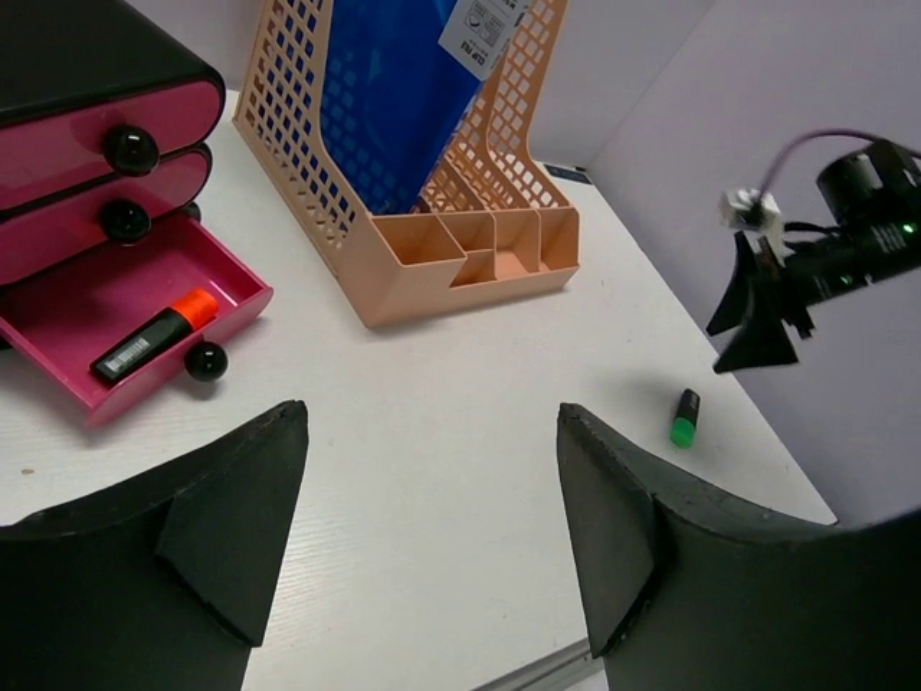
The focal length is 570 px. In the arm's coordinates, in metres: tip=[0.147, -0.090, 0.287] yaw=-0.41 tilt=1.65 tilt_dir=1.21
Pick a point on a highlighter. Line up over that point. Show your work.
Highlighter: at (193, 310)
Where the gripper would land: (217, 674)
Gap right in the picture ≈ -0.094 m
Gap up in the picture ≈ 0.233 m
Picture right, in the arm's axes = (cos(yaw), sin(yaw)) = (cos(-0.41), sin(-0.41)) = (0.917, -0.399)
Picture up, in the arm's axes = (-sin(yaw), cos(yaw)) = (0.399, 0.917)
Move = gap right × picture right + gap up × picture up = -0.094 × (0.917, -0.399) + 0.233 × (0.399, 0.917) = (0.007, 0.251) m
Goal = tip + move = (0.147, -0.090) + (0.007, 0.251) = (0.154, 0.161) m
Distance to move = √(0.007² + 0.251²) = 0.251 m
Lined up to begin with (within 0.02 m)? 0.251 ≥ 0.02, so no
